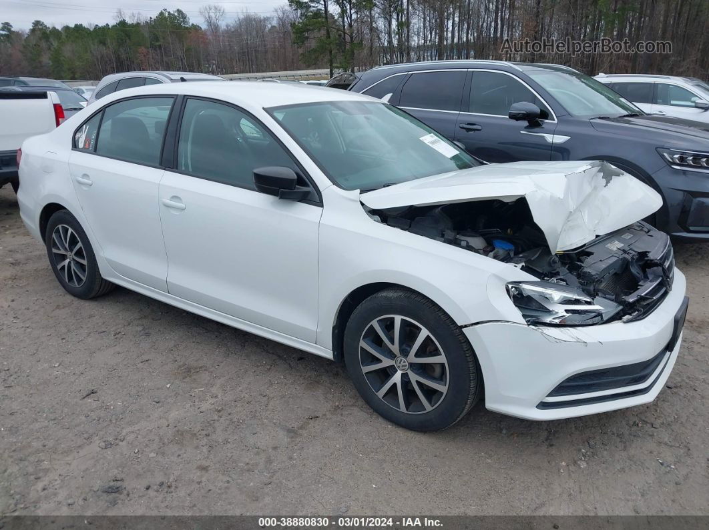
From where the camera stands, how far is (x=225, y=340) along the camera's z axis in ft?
13.1

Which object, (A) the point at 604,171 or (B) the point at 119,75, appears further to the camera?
(B) the point at 119,75

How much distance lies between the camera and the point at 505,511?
2426 mm

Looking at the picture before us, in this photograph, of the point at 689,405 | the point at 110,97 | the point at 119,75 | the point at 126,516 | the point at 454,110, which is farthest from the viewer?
the point at 119,75

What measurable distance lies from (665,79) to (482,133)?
6887 mm

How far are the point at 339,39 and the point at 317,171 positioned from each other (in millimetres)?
44247

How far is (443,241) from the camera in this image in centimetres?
276

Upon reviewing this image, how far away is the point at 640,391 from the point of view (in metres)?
2.68

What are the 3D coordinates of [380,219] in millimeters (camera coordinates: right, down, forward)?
(140, -241, 2939)

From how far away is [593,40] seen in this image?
26.1m

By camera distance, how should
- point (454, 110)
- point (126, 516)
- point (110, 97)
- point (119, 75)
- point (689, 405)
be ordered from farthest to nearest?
point (119, 75)
point (454, 110)
point (110, 97)
point (689, 405)
point (126, 516)

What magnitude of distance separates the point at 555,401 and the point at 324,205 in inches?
60.1

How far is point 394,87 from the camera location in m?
6.97

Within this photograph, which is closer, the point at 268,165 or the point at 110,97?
the point at 268,165

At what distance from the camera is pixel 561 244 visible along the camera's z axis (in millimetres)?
2752

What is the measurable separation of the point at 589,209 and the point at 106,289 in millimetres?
3683

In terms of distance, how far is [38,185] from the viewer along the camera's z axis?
452 cm

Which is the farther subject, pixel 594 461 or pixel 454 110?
pixel 454 110

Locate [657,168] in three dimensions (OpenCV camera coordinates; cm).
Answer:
(277, -88, 506)

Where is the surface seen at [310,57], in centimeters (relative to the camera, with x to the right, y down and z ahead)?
(-360, -1685, 4503)

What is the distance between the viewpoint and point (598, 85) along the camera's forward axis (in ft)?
21.7

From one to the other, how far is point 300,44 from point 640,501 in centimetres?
4692

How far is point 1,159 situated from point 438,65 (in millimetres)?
5456
